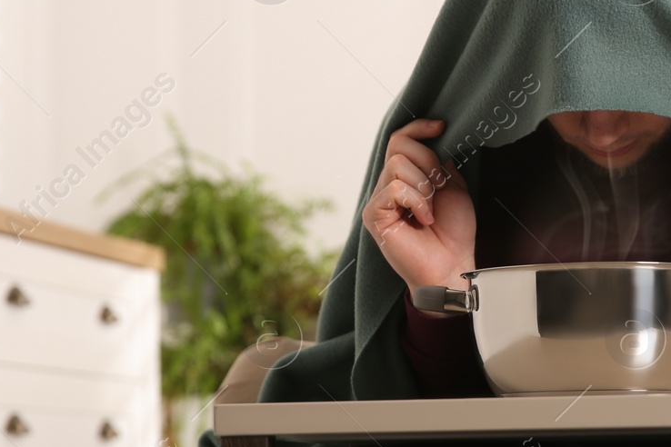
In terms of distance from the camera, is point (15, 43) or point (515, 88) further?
point (15, 43)

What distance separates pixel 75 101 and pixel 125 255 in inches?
38.5

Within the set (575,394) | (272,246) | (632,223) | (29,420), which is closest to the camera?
(575,394)

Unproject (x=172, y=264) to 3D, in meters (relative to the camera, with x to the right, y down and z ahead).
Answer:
(-0.39, 0.10, 3.04)

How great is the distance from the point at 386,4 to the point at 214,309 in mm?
866

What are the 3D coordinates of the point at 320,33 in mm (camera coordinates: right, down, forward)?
(-38, -481, 3104)

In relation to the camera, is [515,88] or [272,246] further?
[272,246]

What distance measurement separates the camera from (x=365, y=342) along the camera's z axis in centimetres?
93

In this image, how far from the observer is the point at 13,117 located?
3176 millimetres

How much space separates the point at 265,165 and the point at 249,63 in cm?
27

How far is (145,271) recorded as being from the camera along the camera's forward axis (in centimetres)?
253

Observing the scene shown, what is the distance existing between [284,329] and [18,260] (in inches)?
33.2

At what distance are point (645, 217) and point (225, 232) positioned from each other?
203cm

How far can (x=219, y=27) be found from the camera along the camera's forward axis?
3183 mm

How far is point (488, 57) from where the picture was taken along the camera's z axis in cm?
86

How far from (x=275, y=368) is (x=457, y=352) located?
142 mm

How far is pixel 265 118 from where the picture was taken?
10.3ft

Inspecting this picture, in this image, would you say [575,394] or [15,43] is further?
[15,43]

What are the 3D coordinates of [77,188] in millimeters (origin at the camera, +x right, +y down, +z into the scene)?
(-656, -92, 3228)

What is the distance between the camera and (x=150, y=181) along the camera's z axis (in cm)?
318

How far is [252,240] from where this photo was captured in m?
2.98

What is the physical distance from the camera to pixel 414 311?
0.92 metres

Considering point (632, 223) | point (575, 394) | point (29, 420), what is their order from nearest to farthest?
point (575, 394), point (632, 223), point (29, 420)
